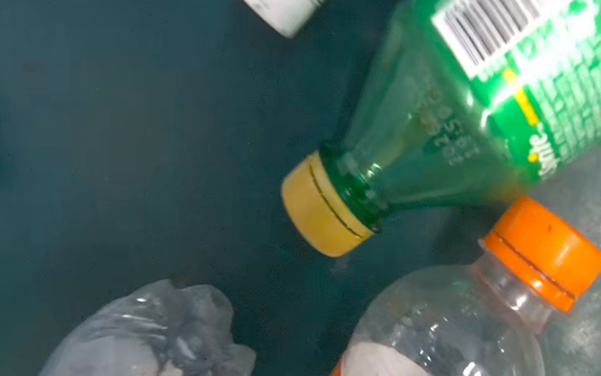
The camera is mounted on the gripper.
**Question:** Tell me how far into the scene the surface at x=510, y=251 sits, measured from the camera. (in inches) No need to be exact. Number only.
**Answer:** 4

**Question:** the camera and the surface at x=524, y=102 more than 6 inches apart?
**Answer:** no

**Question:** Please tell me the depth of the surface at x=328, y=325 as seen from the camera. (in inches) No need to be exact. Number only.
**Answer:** 7

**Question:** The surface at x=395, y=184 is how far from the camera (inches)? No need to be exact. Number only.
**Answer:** 5

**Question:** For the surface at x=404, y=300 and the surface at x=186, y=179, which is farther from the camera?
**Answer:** surface at x=186, y=179

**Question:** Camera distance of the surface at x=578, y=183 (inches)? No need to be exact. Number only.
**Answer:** 5

